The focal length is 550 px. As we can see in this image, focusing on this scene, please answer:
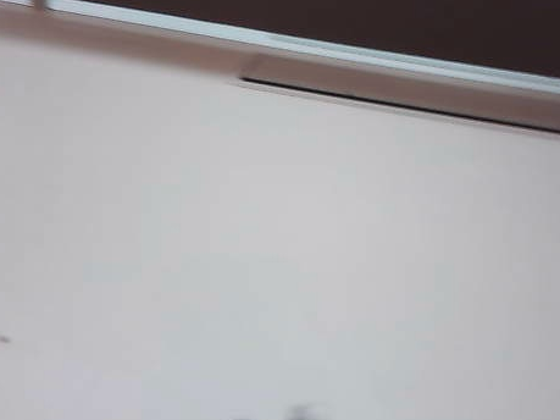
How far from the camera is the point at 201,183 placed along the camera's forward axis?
0.419m

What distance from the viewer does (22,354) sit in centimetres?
27.6

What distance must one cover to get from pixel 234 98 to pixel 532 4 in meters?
0.347

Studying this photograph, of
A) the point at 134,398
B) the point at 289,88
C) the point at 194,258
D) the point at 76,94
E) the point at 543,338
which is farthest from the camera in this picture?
the point at 289,88

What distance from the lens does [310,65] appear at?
66.9 centimetres

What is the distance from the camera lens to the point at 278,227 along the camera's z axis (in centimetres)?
37.8

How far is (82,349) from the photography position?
0.280 m

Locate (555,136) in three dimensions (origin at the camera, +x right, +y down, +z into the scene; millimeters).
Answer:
(282, -76, 549)

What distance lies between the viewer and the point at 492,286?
34.2 centimetres

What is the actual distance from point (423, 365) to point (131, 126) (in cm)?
32.8

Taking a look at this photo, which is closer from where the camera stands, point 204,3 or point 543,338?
point 543,338

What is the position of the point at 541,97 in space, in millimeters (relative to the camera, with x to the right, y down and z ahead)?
(311, -135, 642)

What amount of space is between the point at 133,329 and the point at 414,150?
11.99 inches

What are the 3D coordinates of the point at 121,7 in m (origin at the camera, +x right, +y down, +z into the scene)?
(-0.200, -0.256, 0.727)

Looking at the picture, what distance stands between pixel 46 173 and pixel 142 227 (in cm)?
9.8

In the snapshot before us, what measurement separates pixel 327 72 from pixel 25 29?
359mm

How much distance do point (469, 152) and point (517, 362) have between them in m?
0.256

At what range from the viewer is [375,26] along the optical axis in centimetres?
65.6

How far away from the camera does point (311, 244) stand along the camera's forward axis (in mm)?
365

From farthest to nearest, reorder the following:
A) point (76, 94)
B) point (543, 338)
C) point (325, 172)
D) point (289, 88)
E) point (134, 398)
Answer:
point (289, 88)
point (76, 94)
point (325, 172)
point (543, 338)
point (134, 398)

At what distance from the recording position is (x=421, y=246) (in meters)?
0.372

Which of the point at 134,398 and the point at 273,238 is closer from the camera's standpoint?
the point at 134,398

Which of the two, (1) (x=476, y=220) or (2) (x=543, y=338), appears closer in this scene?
(2) (x=543, y=338)
